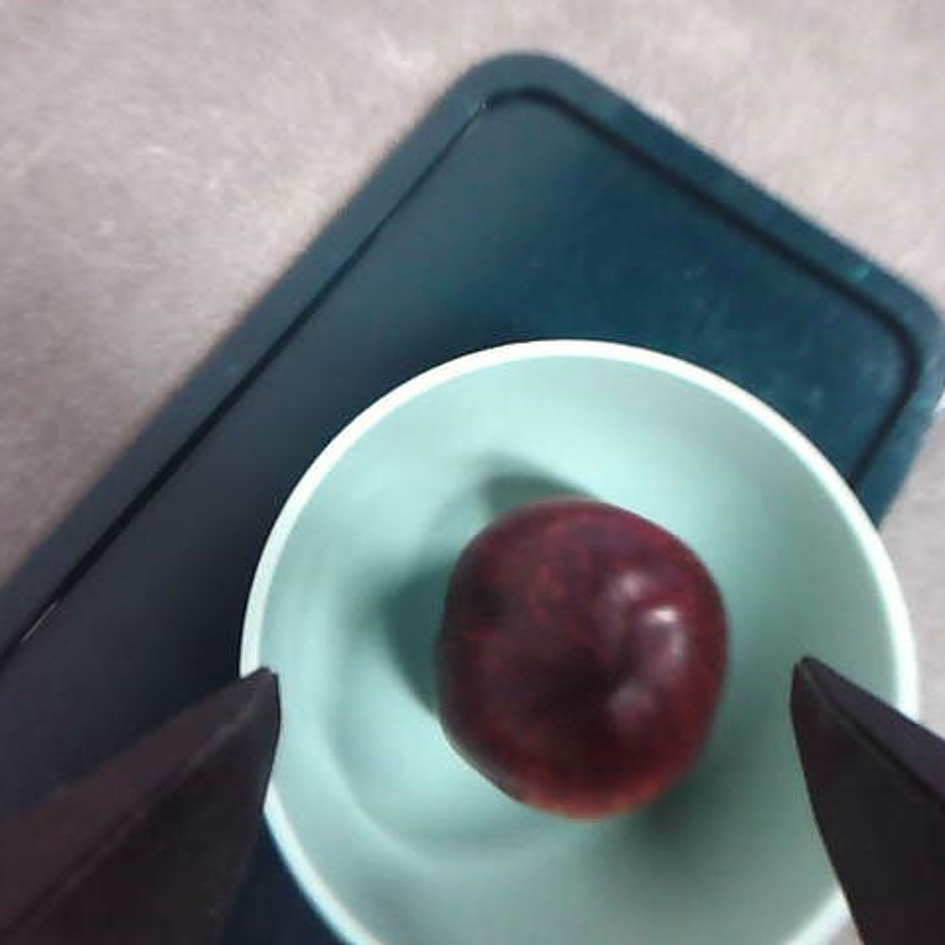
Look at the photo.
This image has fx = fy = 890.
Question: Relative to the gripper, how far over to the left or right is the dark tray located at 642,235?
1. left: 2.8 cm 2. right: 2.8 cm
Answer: 2

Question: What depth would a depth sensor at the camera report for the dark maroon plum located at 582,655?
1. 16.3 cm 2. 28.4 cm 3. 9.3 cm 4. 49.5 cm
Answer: 1

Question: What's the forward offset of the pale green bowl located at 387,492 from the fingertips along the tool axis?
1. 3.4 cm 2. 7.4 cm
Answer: 2

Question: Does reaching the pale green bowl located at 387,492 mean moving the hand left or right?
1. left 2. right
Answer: 1

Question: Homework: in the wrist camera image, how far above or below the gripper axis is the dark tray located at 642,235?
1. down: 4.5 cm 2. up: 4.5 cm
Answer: 2

